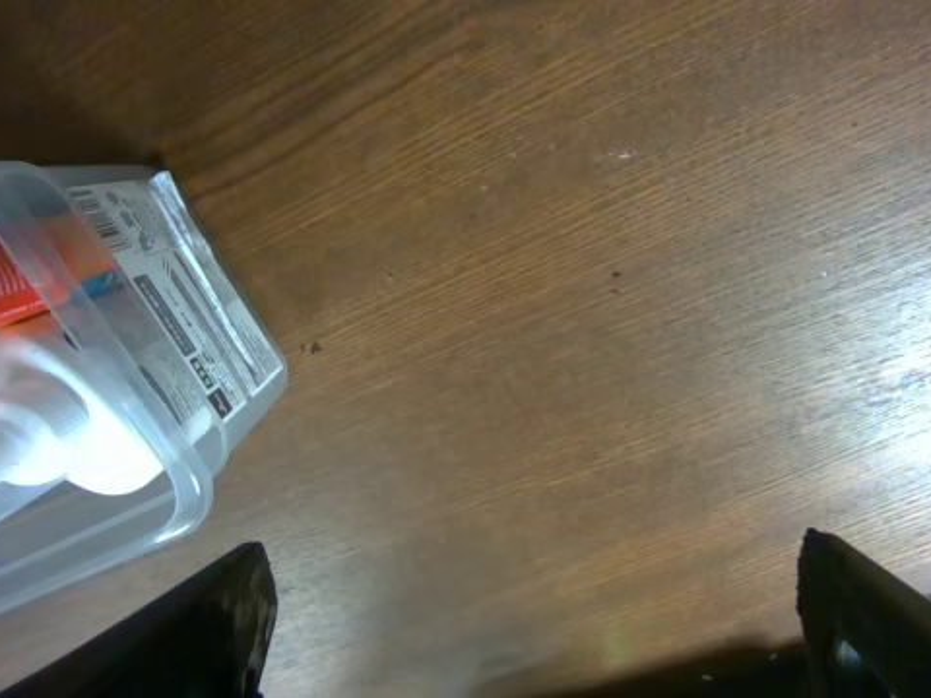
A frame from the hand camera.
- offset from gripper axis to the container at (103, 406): Left by 12 cm and down by 2 cm.
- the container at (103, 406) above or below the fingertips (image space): Above.
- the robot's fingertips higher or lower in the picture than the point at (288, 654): Higher.
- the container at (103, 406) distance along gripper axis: 9 cm.
